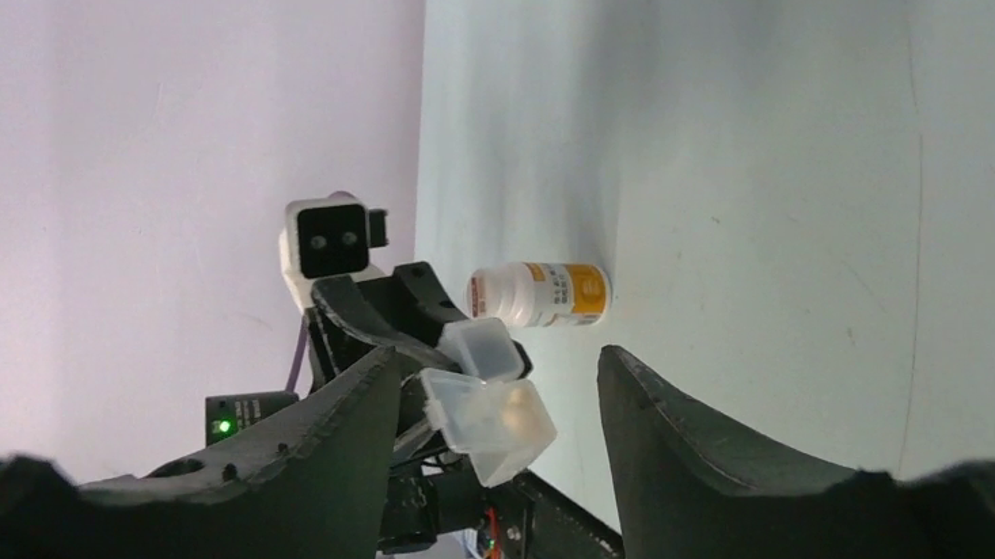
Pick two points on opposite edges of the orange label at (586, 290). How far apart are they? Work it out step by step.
Actual span: about 3.8 cm
Edges: (586, 265), (586, 314)
Span in pixels = 314 - 265 = 49 px
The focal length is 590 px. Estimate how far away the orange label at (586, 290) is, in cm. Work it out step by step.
Depth = focal length * actual span / span in pixels = 590 * 3.8 / 49 = 45.8 cm
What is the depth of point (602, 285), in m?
0.46
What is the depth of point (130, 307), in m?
0.73
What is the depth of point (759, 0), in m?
0.34
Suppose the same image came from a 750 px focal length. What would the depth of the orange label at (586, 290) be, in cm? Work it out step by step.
Depth = focal length * actual span / span in pixels = 750 * 3.8 / 49 = 58.2 cm
